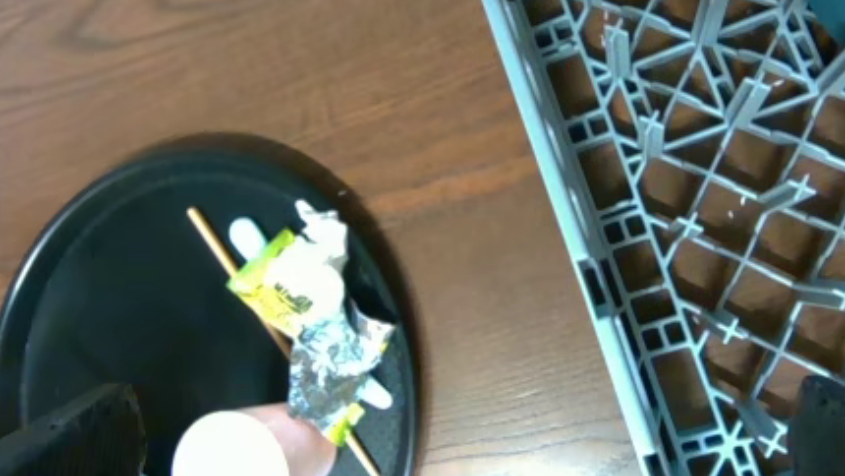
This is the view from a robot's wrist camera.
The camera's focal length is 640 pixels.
### Straight-line distance, gripper fingertips to the thin stick at 193,213? Answer in centimeters. Leave out the unit.
43.7

